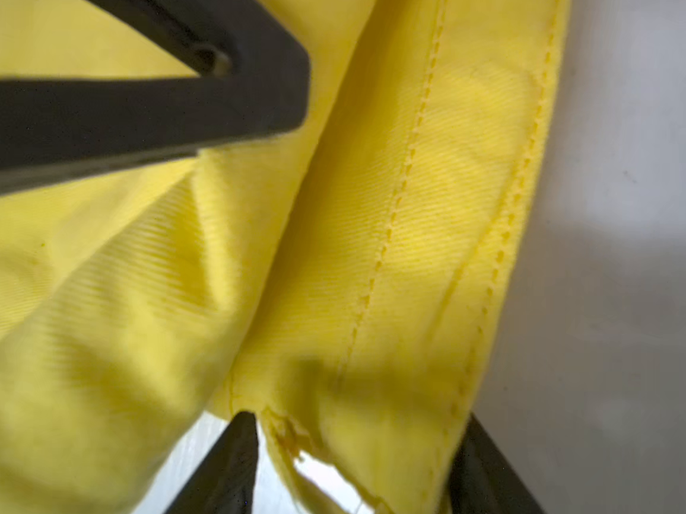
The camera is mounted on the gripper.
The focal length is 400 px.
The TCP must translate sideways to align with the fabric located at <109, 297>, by 5 centimetres to the left.
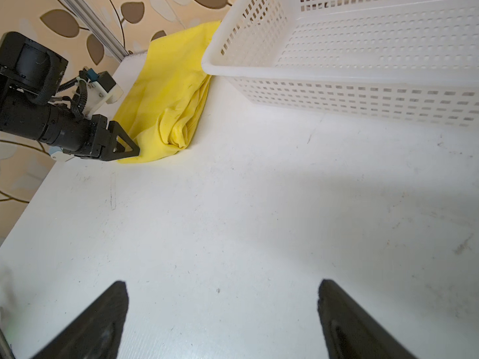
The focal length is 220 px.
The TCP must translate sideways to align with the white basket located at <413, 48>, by 26 centimetres to the right.
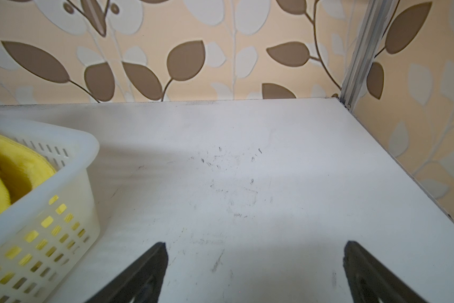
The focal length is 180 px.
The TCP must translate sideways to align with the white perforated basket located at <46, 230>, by 16 centimetres to the left.
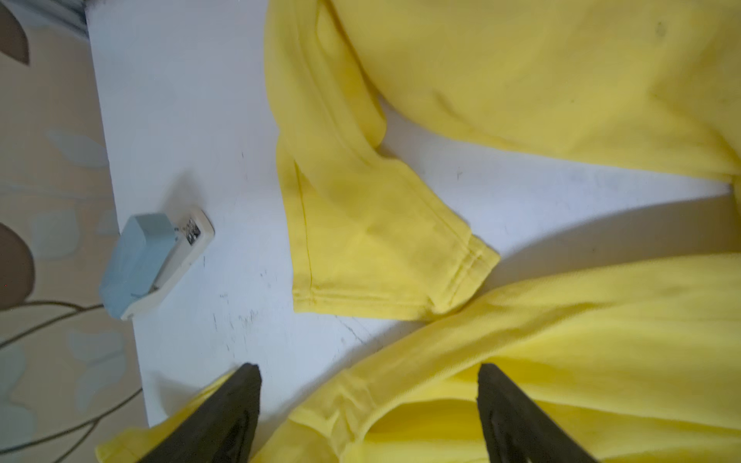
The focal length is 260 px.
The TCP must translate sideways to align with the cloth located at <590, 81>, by 13 centimetres to the right.
